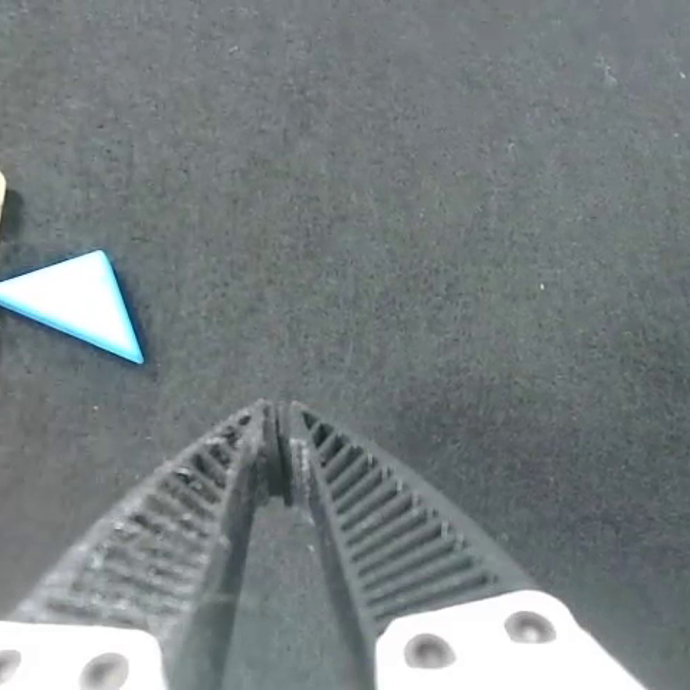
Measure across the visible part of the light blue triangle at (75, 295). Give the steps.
Physical size ≈ 2.4 cm
Edges: (61, 330), (94, 252)
Apparent size = sqrt((94 - 61)^2 + (330 - 252)^2) = 85 px
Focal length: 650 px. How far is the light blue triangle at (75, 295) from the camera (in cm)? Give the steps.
Distance = focal length * physical size / apparent size = 650 * 2.4 / 85 = 18.4 cm
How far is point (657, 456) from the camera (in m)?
0.184
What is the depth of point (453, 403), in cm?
18.5
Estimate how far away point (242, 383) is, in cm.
18.2
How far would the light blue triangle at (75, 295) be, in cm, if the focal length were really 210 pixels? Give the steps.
Distance = focal length * physical size / apparent size = 210 * 2.4 / 85 = 5.9 cm
